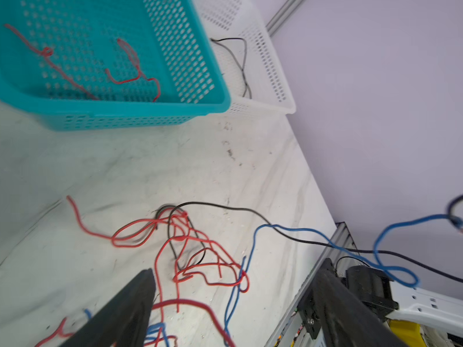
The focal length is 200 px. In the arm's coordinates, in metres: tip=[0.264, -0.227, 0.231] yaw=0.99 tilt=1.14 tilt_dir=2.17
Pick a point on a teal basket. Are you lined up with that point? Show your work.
Teal basket: pixel (75, 27)
Going straight down, the gripper lands at: (122, 291)
Offset right in the picture ≈ -0.160 m
Offset up in the picture ≈ 0.331 m
Picture right, in the arm's axes = (cos(yaw), sin(yaw)) = (cos(0.99), sin(0.99)) = (0.549, 0.836)
Picture up, in the arm's axes = (-sin(yaw), cos(yaw)) = (-0.836, 0.549)
Move = offset right × picture right + offset up × picture up = -0.160 × (0.549, 0.836) + 0.331 × (-0.836, 0.549) = (-0.365, 0.048) m
New position = tip + move = (0.264, -0.227) + (-0.365, 0.048) = (-0.101, -0.179) m
Length of the move = √((-0.365)² + 0.048²) = 0.368 m
Lined up (within 0.02 m)? 0.368 ≥ 0.02, so no
